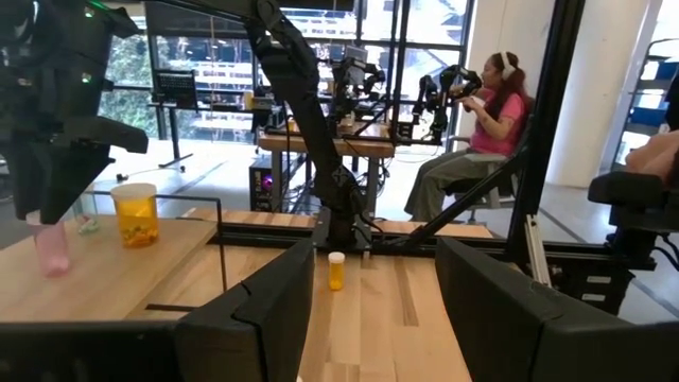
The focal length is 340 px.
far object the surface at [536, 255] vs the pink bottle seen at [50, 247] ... surface at [536, 255]
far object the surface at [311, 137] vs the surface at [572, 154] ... surface at [572, 154]
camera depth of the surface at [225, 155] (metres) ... 4.23
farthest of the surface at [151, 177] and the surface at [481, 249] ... surface at [151, 177]
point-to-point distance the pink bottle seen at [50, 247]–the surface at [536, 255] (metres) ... 0.72
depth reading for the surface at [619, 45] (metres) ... 3.56
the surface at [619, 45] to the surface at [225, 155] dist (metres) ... 4.52
